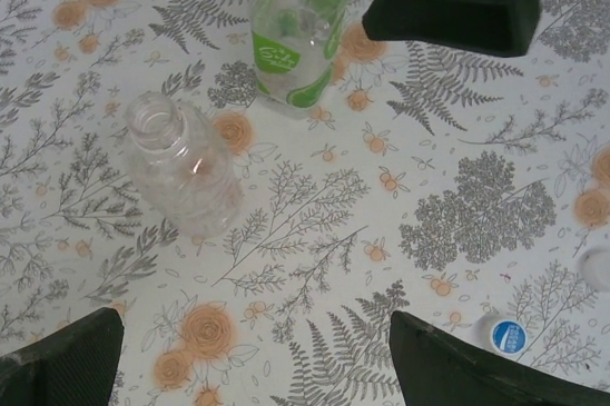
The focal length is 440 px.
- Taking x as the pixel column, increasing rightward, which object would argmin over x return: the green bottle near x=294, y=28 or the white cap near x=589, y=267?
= the green bottle
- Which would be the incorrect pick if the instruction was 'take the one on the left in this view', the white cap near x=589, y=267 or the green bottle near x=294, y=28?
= the white cap
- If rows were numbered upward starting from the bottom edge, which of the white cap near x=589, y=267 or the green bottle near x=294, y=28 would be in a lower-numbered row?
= the white cap
